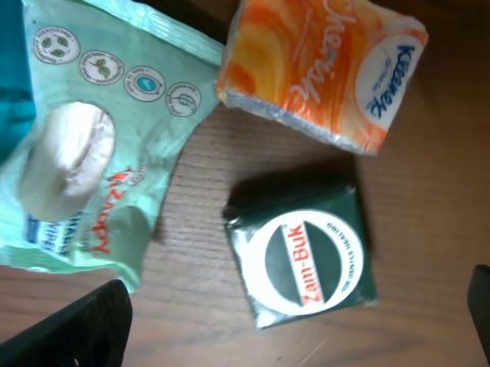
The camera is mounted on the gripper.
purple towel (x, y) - Can't see any purple towel.
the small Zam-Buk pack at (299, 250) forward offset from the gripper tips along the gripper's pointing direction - 54 mm.
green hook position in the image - Not visible.
